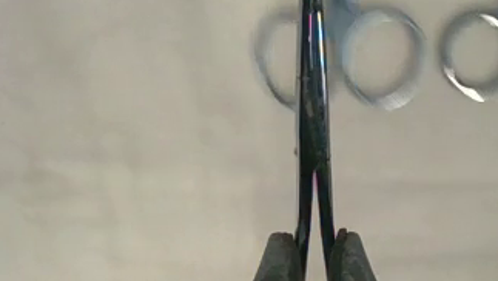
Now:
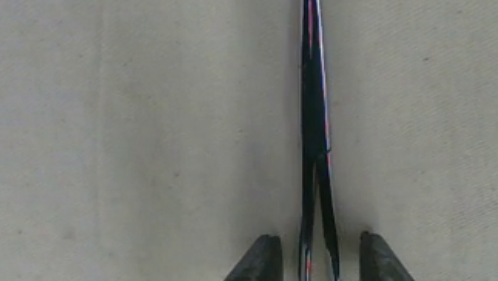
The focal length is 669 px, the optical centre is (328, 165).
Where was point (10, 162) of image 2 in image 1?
out of view
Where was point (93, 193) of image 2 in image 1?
out of view
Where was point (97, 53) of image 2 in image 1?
out of view
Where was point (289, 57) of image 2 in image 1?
out of view
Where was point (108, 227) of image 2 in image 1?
out of view
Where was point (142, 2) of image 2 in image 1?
out of view
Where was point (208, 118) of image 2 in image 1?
out of view
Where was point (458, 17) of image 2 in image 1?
out of view
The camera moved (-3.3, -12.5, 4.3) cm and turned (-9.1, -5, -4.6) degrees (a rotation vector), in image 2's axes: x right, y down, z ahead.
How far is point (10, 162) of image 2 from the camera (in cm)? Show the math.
Match in image 1: out of view, so can't triangulate
Estimated depth ≈ 14.2 cm
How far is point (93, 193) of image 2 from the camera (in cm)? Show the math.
Match in image 1: out of view, so can't triangulate
Estimated depth ≈ 14.5 cm
